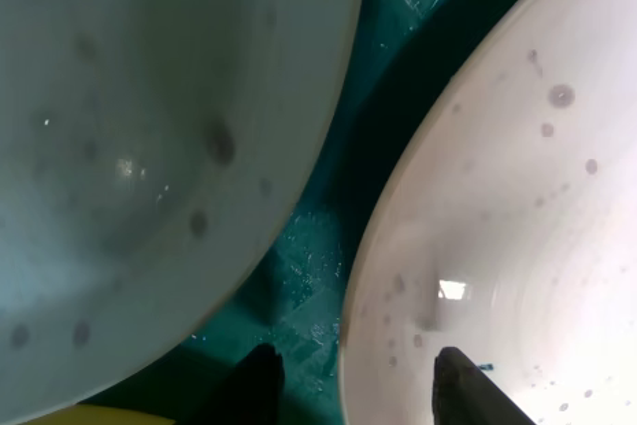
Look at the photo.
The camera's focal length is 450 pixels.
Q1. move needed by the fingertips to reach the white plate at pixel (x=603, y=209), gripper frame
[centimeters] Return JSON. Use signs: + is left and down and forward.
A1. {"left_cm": -5.6, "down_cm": -2.8, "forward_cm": 1.9}

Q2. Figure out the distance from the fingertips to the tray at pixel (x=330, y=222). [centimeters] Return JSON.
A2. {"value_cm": 3.1}

